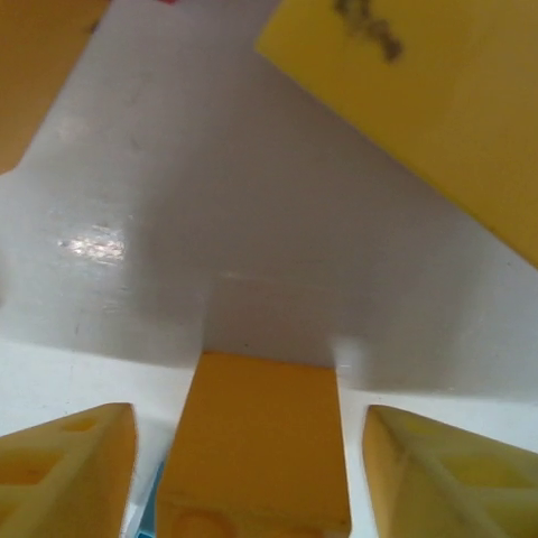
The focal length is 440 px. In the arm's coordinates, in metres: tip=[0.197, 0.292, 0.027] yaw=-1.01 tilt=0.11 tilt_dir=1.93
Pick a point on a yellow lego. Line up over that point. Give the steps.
Yellow lego: pixel (257, 472)
Spot straight below the gripper: (250, 426)
Error right in the picture ≈ 0.002 m
Error up in the picture ≈ 0.007 m (as if seen from straight overhead; perspective puts the point's pixel below the landing spot)
Picture right, in the arm's axes = (cos(yaw), sin(yaw)) = (cos(-1.01), sin(-1.01)) = (0.532, -0.847)
Picture up, in the arm's axes = (-sin(yaw), cos(yaw)) = (0.847, 0.532)
Move = error right · picture right + error up · picture up = 0.002 · (0.532, -0.847) + 0.007 · (0.847, 0.532) = (0.007, 0.002) m
Goal = tip + move = (0.197, 0.292) + (0.007, 0.002) = (0.204, 0.294) m
Distance to move = √(0.007² + 0.002²) = 0.007 m
Lined up already (within 0.02 m)? 0.007 < 0.02, so yes
